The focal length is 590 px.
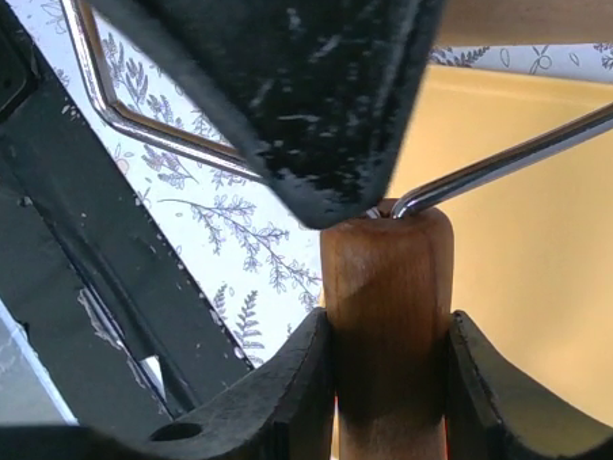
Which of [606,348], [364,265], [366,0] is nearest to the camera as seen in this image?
[366,0]

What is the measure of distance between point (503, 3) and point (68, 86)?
1.200 feet

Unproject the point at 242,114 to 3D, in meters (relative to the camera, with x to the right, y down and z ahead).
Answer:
(-0.007, -0.013, 0.070)

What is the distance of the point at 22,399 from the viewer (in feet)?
1.34

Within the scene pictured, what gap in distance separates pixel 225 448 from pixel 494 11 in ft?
0.25

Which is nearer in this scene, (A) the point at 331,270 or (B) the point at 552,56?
(A) the point at 331,270

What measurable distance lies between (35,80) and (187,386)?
22.1cm

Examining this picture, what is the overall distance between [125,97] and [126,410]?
195 mm

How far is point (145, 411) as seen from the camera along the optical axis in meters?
0.38

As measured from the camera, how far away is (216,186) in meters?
0.36

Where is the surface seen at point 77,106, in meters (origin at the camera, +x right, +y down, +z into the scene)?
(-0.143, -0.078, 0.400)

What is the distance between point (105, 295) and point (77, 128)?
108mm

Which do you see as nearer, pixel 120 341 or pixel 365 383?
pixel 365 383

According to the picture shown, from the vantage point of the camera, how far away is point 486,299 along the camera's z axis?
0.30m

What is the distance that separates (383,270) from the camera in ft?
0.38

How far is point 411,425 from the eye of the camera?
0.13 metres

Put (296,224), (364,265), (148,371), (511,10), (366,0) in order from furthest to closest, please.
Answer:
1. (148,371)
2. (296,224)
3. (364,265)
4. (511,10)
5. (366,0)

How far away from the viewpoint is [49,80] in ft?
1.34

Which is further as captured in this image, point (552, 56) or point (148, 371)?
point (148, 371)

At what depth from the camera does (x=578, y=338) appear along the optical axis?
11.18 inches

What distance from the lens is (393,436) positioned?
0.417 ft

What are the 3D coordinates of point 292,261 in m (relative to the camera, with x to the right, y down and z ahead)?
(-0.007, 0.018, 0.345)

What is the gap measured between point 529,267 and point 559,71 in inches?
4.10
